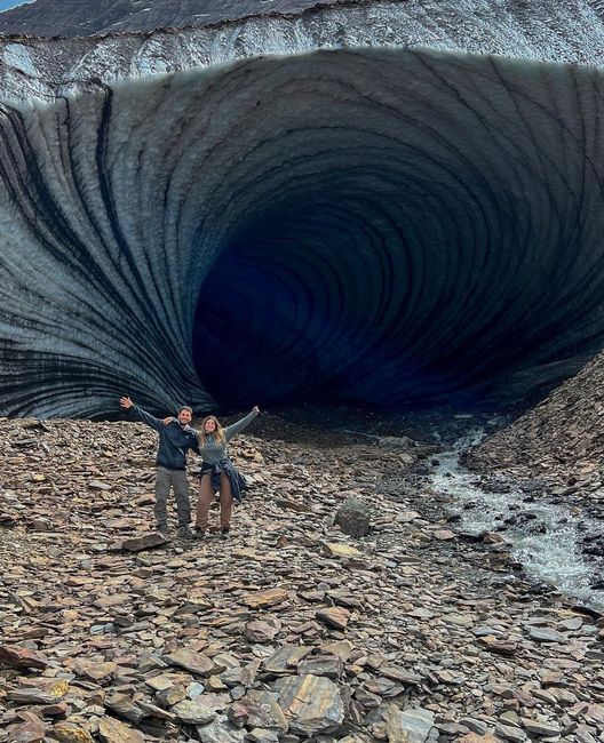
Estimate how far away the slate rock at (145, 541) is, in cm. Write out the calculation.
Edges: (121, 548), (167, 537)
True span ~ 39.3 cm
Span in the image = sqrt((167 - 121)**2 + (548 - 537)**2) = 47 px
Focal length ~ 780 px
Distance from the camera = focal length * true span / span in the image = 780 * 39.3 / 47 = 652.2 cm
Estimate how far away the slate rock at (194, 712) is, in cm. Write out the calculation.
Edges: (174, 705), (214, 719)
True span ~ 19.9 cm
Span in the image = sqrt((214 - 174)**2 + (719 - 705)**2) = 42 px
Distance from the camera = focal length * true span / span in the image = 780 * 19.9 / 42 = 369.6 cm
